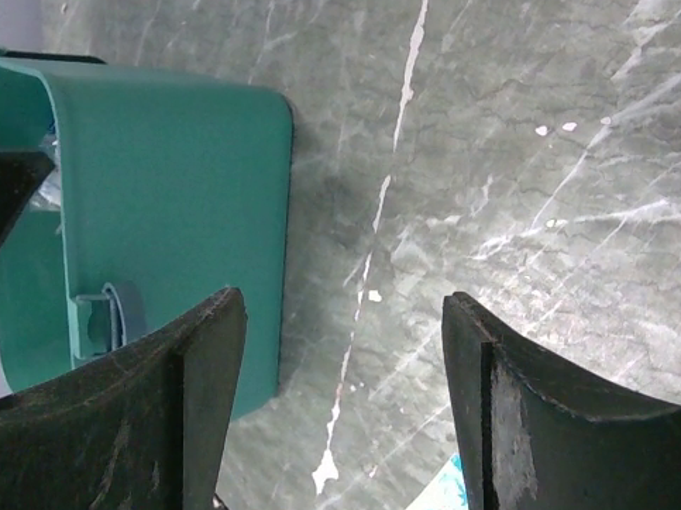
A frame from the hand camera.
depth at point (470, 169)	9.1 inches
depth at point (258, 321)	13.0 inches
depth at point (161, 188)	10.2 inches
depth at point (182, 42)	15.0 inches
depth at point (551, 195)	8.1 inches
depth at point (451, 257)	9.7 inches
